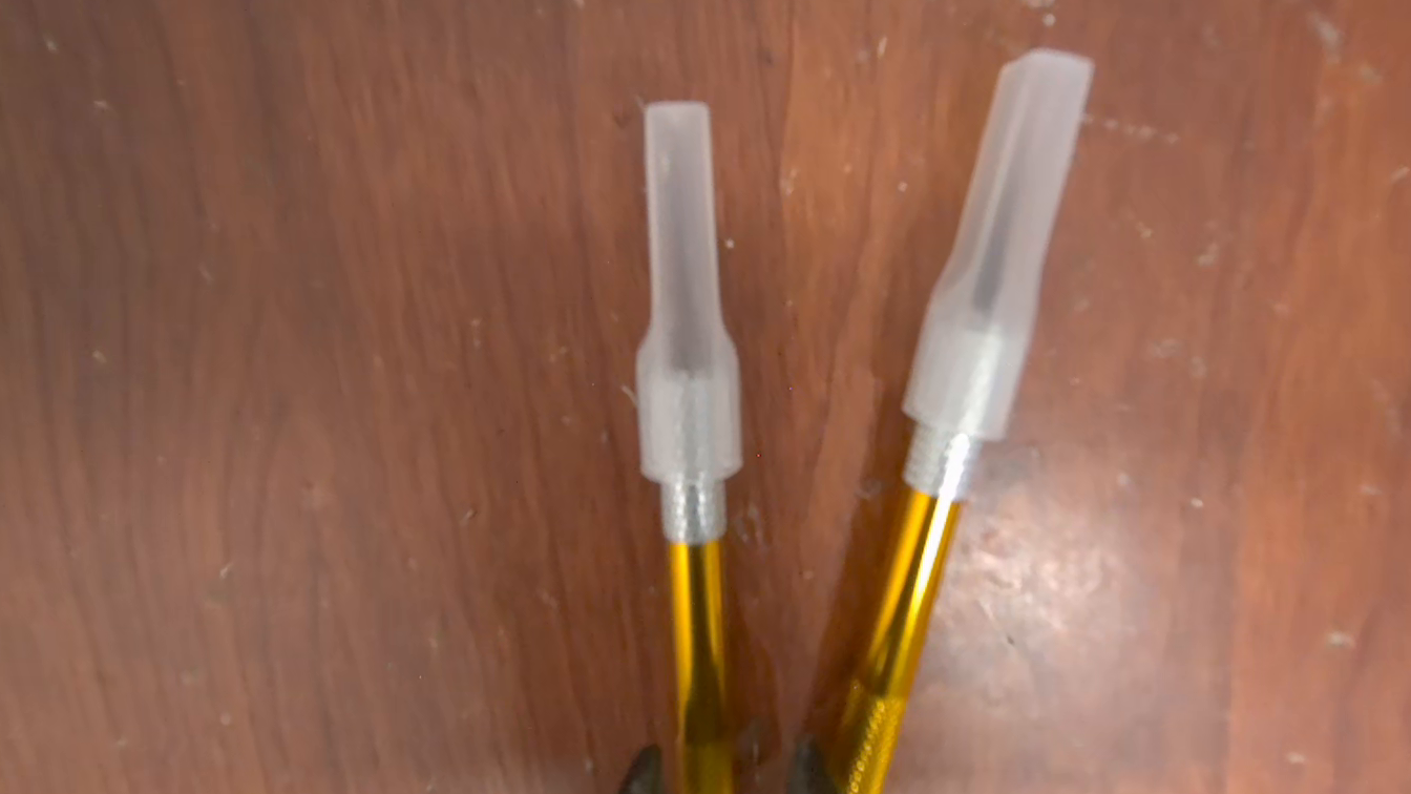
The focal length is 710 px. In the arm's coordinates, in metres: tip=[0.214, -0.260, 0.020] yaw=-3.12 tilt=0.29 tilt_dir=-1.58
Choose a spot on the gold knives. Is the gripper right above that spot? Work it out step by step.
Gold knives: pixel (704, 676)
Spot straight below the gripper: (732, 726)
Offset right in the image ≈ -0.004 m
Offset up in the image ≈ 0.010 m
Image right, in the arm's axes = (cos(yaw), sin(yaw)) = (cos(-3.12), sin(-3.12)) = (-1.000, -0.022)
Image up, in the arm's axes = (-sin(yaw), cos(yaw)) = (0.022, -1.000)
Move = offset right · image right + offset up · image up = -0.004 · (-1.000, -0.022) + 0.010 · (0.022, -1.000) = (0.004, -0.010) m
New position = tip + move = (0.214, -0.260) + (0.004, -0.010) = (0.218, -0.270) m
Distance to move = √(0.004² + (-0.010)²) = 0.011 m
Lined up (within 0.02 m)? 0.011 < 0.02, so yes
